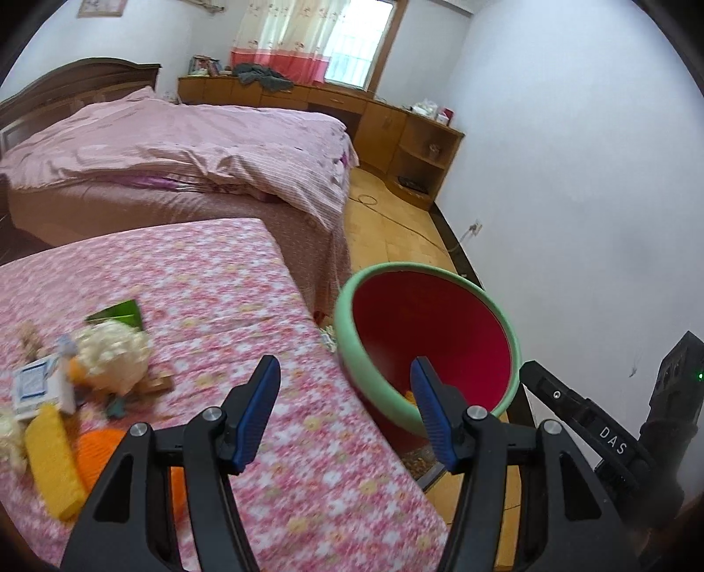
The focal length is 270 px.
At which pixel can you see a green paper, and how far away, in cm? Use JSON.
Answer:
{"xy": [116, 312], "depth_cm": 15.8}

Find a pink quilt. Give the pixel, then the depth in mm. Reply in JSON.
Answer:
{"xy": [175, 148], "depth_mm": 623}

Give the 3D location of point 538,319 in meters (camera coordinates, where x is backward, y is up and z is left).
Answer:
(-0.919, -0.118, -0.787)

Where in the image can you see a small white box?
(37,387)

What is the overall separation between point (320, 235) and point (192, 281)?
0.455 m

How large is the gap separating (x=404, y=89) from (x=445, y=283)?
10.373 ft

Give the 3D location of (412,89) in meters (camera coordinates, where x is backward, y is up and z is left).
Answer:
(-2.434, 2.344, -0.742)

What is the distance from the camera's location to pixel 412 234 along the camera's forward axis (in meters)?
1.879

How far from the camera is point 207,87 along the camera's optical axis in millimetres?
2097

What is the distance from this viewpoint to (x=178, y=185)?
619 millimetres

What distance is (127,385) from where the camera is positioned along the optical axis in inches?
5.23

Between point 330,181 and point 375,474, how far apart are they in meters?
0.707

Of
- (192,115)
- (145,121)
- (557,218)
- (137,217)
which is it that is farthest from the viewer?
(192,115)

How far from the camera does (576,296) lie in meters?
0.738

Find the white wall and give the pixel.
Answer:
[572,176]

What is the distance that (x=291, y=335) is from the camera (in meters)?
0.255

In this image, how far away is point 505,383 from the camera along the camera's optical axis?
279 mm

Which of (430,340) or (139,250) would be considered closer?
(139,250)

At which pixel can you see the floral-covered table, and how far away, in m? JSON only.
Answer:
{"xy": [246, 298], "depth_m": 0.275}

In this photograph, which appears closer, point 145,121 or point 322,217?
point 322,217

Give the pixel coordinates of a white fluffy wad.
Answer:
(111, 354)

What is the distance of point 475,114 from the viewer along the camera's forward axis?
5.425 ft

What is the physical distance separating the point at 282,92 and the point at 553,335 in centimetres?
307.1
